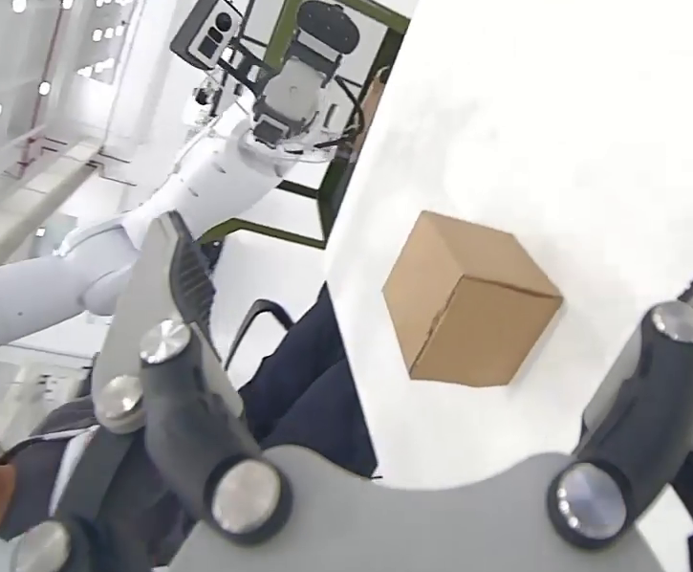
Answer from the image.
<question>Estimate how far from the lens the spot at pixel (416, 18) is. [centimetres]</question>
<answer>66.4 cm</answer>
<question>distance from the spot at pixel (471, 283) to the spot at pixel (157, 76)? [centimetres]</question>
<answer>741.1 cm</answer>
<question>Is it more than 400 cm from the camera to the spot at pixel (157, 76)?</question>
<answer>yes</answer>
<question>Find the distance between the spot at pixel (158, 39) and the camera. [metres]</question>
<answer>6.254 m</answer>
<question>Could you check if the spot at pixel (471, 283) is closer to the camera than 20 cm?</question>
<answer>no</answer>
